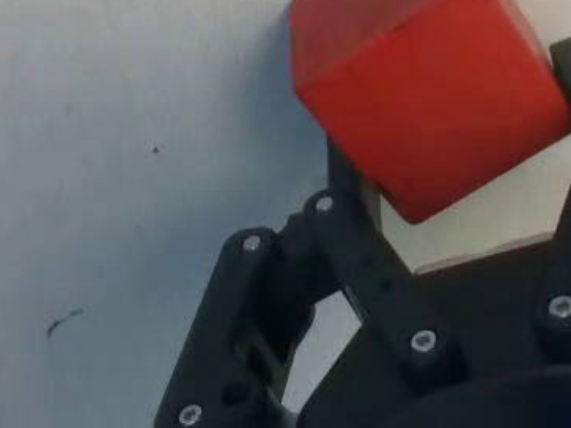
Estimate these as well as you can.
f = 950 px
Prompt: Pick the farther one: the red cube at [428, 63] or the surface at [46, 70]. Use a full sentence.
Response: Comparing the surface at [46, 70] and the red cube at [428, 63], the more distant object is the surface at [46, 70].

